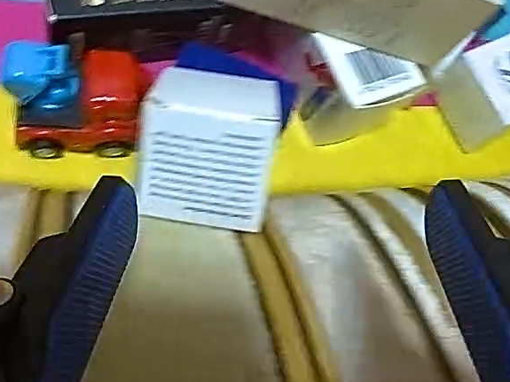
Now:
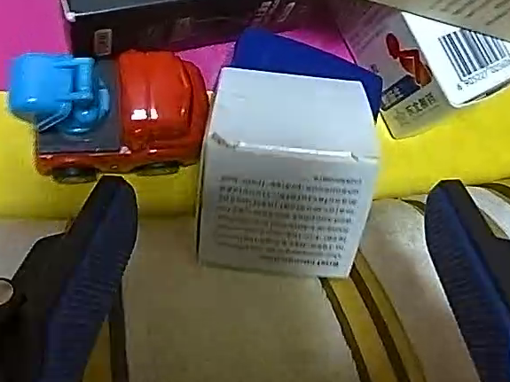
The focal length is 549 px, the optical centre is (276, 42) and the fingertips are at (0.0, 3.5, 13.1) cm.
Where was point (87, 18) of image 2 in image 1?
[64, 21]
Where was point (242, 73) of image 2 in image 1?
[179, 70]
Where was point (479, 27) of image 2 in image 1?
[382, 46]
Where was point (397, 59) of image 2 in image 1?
[313, 73]
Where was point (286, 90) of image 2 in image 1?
[211, 84]
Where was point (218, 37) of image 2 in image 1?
[169, 47]
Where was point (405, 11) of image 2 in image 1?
[317, 31]
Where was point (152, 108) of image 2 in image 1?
[109, 95]
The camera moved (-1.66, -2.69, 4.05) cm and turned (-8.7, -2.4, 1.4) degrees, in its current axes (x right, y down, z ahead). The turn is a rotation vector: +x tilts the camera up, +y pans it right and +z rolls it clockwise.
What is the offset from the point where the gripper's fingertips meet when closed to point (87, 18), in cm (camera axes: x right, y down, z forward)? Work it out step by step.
Match in image 1: (64, 21)
Lens distortion: large, but it mostly cancels out here
With the camera's turn undone = (64, 21) rotated by (8.7, 2.4, -1.4) degrees = (85, -58)
Shift in y = -58 − 18 = -76 px
Pixels from centre = -58 − 42 = -100 px
Depth = (focal length × move down − pixels from centre × move ahead) ÷ shift = (549 × (-2.69) − (-100) × 4.05) ÷ (-76) = (-1476.81 − (-405)) ÷ (-76) = -1071.81 ÷ (-76) = 14.1 cm
Right of the camera ≈ -5.1 cm
Down from the camera ≈ -0.7 cm
Offset = (right, down, depth) − fingertips = (-5.1, -0.7, 14.1) − (0.0, 3.5, 13.1) = (-5.1, -4.2, 1.0) cm
If I closed now, would that point be between the fingertips? no
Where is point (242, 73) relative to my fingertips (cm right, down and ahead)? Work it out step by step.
Match in image 1: (179, 70)
Lens distortion: small
With the camera's turn undone = (179, 70) rotated by (8.7, 2.4, -1.4) degrees = (202, -11)
Shift in y = -11 − 73 = -84 px
Pixels from centre = -11 − 42 = -53 px
Depth = (focal length × move down − pixels from centre × move ahead) ÷ shift = (549 × (-2.69) − (-53) × 4.05) ÷ (-84) = (-1476.81 − (-214.65)) ÷ (-84) = -1262.16 ÷ (-84) = 15.0 cm
Right of the camera = (x − centre x) × depth ÷ focal length = (242 − 276) × 15.0 ÷ 549 = -0.9 cm
Down from the camera = (y − centre y) × depth ÷ focal length = (73 − 42) × 15.0 ÷ 549 = 0.8 cm
Offset = (right, down, depth) − fingertips = (-0.9, 0.8, 15.0) − (0.0, 3.5, 13.1) = (-0.9, -2.7, 1.9) cm
If I closed now, would that point be between the fingertips? no
